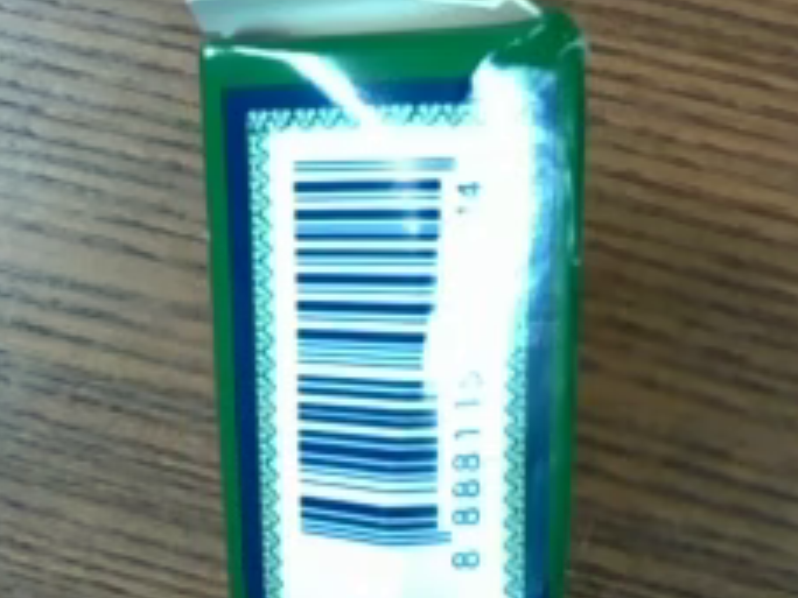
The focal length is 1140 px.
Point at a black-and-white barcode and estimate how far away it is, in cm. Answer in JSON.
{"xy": [369, 201], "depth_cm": 6.5}
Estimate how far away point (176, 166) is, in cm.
13.5
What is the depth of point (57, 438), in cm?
13.6
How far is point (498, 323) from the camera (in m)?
0.067
